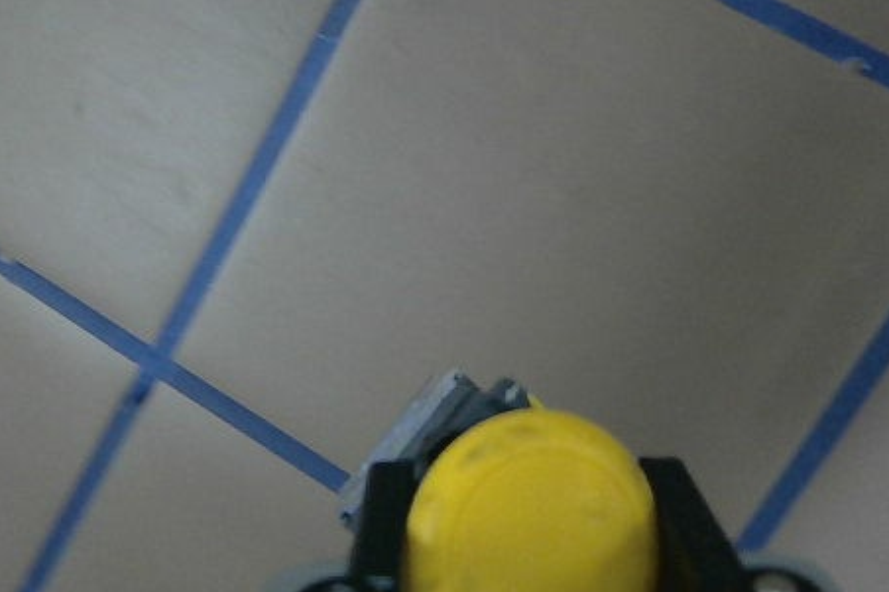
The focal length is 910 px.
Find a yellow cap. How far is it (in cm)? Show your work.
Position in the image: (530, 526)
Edge pixels: (408, 533), (653, 533)
Size in pixels = 653 - 408 = 245 px
True size ≈ 3.7 cm
Distance from the camera = focal length · true size / size in pixels = 910 · 3.7 / 245 = 13.7 cm
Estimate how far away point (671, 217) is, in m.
0.346
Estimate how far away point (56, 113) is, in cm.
39.6
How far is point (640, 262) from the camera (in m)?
0.350
